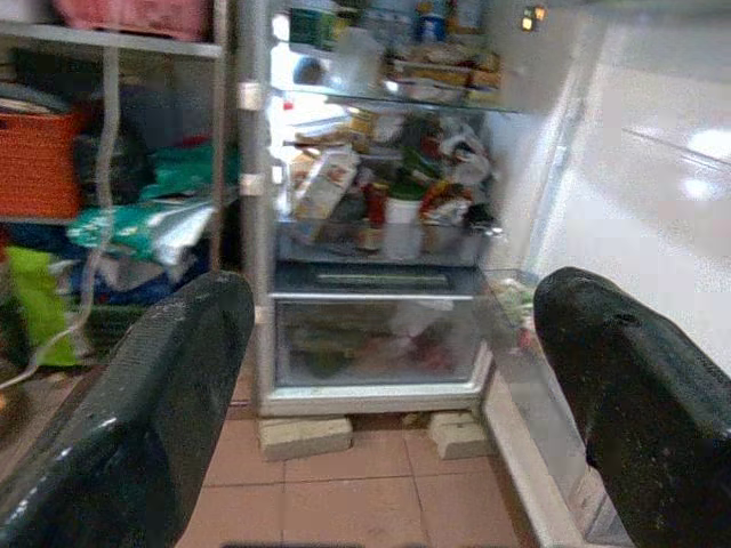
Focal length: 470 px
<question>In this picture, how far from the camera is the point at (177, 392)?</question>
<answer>roughly 6.5 centimeters</answer>
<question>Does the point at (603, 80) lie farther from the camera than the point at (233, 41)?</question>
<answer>nope</answer>
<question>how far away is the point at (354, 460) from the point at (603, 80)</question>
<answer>roughly 84.4 centimeters</answer>
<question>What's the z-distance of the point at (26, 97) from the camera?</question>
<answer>roughly 93.5 centimeters</answer>
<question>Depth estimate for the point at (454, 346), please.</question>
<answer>roughly 102.4 centimeters</answer>
